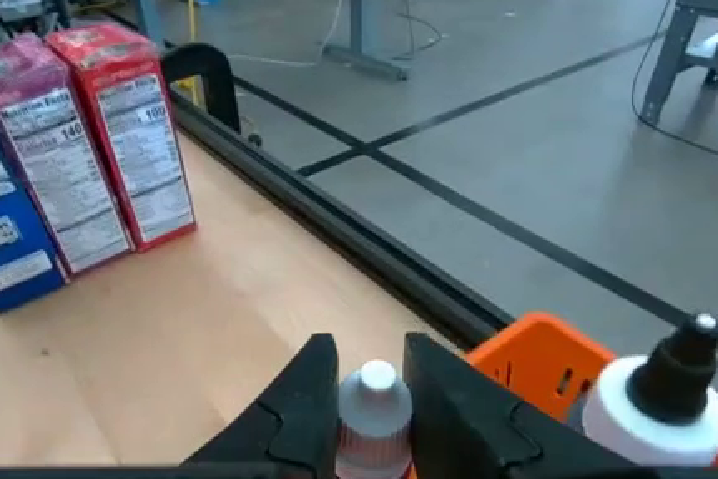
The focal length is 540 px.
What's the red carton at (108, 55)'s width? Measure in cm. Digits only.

4.3

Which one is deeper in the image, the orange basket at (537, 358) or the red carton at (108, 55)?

red carton

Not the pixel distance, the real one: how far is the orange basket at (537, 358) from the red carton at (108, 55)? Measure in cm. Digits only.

24.6

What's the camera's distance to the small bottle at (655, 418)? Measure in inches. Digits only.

4.6

